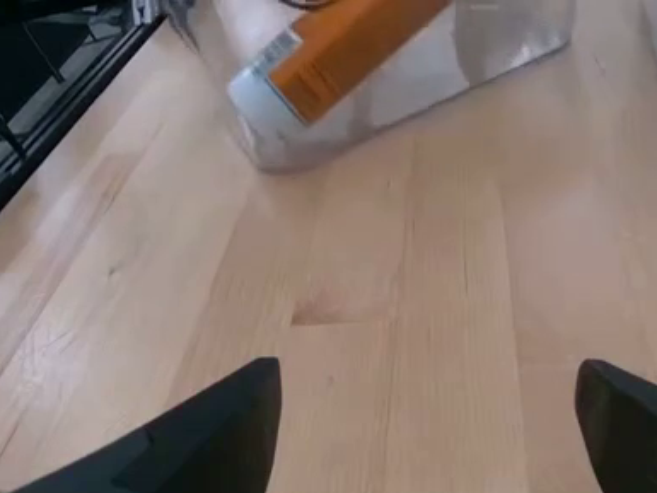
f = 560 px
**Question:** Where's the orange sealant tube relative to the claw, left or right?
**Answer:** left

**Question:** In the wrist-mounted camera's frame, is an up or a down shift needed to point at the orange sealant tube?
**Answer:** up

